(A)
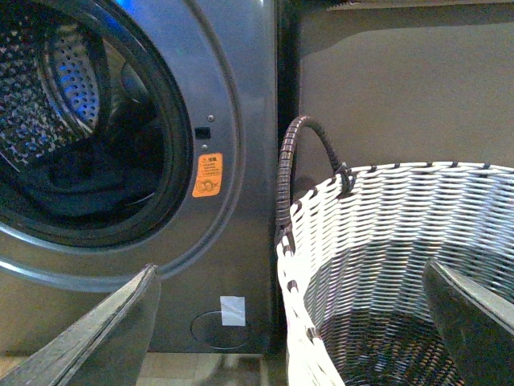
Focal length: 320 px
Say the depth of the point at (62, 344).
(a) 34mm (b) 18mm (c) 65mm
c
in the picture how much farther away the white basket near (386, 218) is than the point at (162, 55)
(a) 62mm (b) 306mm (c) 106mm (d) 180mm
c
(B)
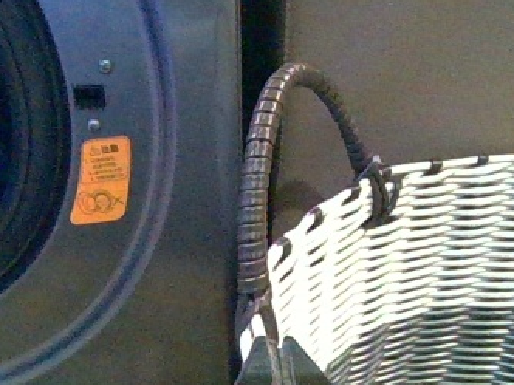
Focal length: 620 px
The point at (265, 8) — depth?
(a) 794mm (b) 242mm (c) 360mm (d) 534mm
c
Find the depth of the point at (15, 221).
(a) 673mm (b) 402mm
b
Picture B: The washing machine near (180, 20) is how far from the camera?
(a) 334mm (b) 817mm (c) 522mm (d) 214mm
a
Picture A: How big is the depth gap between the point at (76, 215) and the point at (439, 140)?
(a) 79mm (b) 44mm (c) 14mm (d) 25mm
a
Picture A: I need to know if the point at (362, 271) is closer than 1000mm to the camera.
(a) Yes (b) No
a
